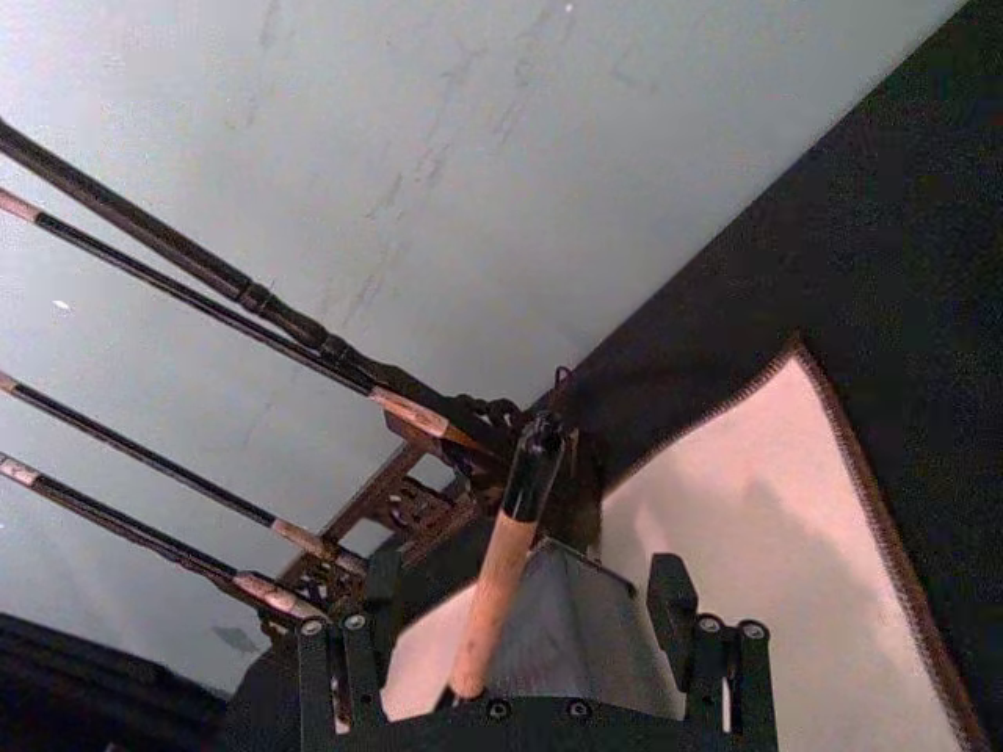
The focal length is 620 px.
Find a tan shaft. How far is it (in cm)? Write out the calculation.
Pixel: (510, 544)
Edge pixels: (472, 602), (507, 613)
Apparent size = sqrt((507 - 472)^2 + (613 - 602)^2) = 37 px
Actual size ≈ 1.3 cm
Depth = focal length * actual size / apparent size = 620 * 1.3 / 37 = 21.8 cm
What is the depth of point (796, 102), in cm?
33.9
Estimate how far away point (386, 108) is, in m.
0.372
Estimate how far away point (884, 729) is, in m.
0.161
